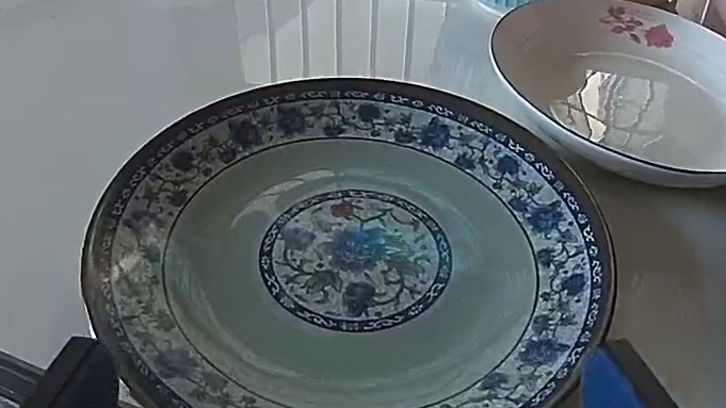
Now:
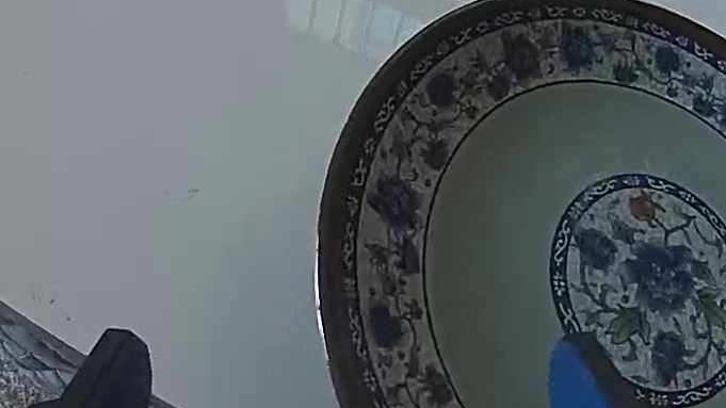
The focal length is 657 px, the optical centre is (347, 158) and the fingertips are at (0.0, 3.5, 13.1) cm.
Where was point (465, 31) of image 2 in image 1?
[199, 124]
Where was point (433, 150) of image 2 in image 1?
[176, 195]
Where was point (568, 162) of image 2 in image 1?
[284, 191]
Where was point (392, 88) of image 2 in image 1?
[144, 162]
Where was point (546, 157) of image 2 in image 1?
[265, 191]
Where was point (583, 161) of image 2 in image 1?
[296, 189]
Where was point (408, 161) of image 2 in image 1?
[156, 202]
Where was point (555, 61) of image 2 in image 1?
[274, 132]
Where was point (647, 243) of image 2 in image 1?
[344, 230]
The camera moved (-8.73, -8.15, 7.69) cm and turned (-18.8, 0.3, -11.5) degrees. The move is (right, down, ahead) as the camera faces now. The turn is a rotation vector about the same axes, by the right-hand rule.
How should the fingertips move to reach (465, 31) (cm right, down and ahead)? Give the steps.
Same point in image 1: (199, 124)
Lens distortion: small
Without the rotation = (199, 124) rotated by (18.8, -0.3, 11.5) degrees = (216, -136)
Shift in x = 216 - 465 = -249 px
Pixels from centre = 216 - 347 = -131 px
Depth = (focal length * move right - pixels from centre * move ahead) / shift = (657 * (-8.73) - (-131) * 7.69) / (-249) = (-5735.61 - (-1007.39)) / (-249) = -4728.22 / (-249) = 19.0 cm
Right of the camera: about 3.5 cm
Down from the camera: about -3.8 cm
Offset = (right, down, depth) - fingertips = (3.5, -3.8, 19.0) - (0.0, 3.5, 13.1) = (3.5, -7.3, 5.9) cm
Is that point where the fingertips would close? no
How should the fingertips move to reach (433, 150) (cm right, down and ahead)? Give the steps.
Same point in image 1: (176, 195)
Lens distortion: small
Without the rotation = (176, 195) rotated by (18.8, -0.3, 11.5) degrees = (183, -62)
Shift in x = 183 - 433 = -250 px
Pixels from centre = 183 - 347 = -164 px
Depth = (focal length * move right - pixels from centre * move ahead) / shift = (657 * (-8.73) - (-164) * 7.69) / (-250) = (-5735.61 - (-1261.16)) / (-250) = -4474.45 / (-250) = 17.9 cm
Right of the camera = (x - centre x) * depth / focal length = (433 - 347) * 17.9 / 657 = 2.3 cm
Down from the camera = (y - centre y) * depth / focal length = (150 - 158) * 17.9 / 657 = -0.2 cm
Offset = (right, down, depth) - fingertips = (2.3, -0.2, 17.9) - (0.0, 3.5, 13.1) = (2.3, -3.7, 4.8) cm
Is that point where the fingertips would close? no
